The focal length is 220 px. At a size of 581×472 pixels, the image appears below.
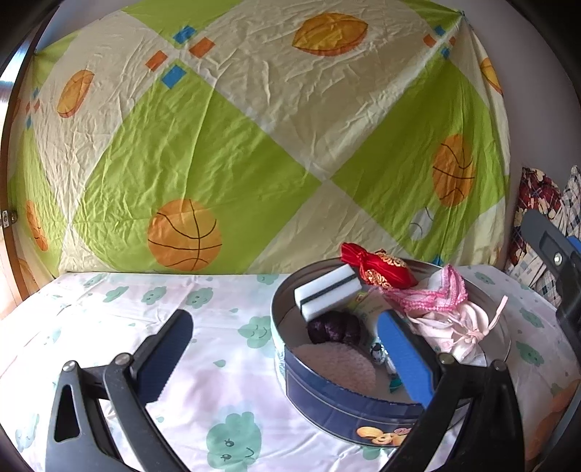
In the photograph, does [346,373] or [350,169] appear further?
[350,169]

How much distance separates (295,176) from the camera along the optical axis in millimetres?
345

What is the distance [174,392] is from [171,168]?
1.065ft

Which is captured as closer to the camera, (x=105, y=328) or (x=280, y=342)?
(x=280, y=342)

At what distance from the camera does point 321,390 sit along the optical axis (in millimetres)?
120

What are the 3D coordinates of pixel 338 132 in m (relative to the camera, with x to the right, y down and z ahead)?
(0.090, -0.190, 0.321)

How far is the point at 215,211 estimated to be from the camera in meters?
0.35

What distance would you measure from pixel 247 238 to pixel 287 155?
6.30 inches

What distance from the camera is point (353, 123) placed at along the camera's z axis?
31.5cm

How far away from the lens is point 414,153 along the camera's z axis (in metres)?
0.35

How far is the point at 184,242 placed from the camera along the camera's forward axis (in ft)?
1.23

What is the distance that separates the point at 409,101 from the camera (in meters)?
0.30

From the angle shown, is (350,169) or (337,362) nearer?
(337,362)

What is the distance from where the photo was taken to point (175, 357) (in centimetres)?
8.2

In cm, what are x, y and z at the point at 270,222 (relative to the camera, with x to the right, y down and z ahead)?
(-2.3, -4.5, 38.2)

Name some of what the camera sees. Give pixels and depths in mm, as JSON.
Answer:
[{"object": "tin", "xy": [326, 399], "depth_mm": 117}, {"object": "tilted sponge", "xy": [326, 290], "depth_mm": 202}, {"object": "red pouch", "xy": [381, 268], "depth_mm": 256}]

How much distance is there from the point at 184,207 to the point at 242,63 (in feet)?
0.88

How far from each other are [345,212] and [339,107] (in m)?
0.19
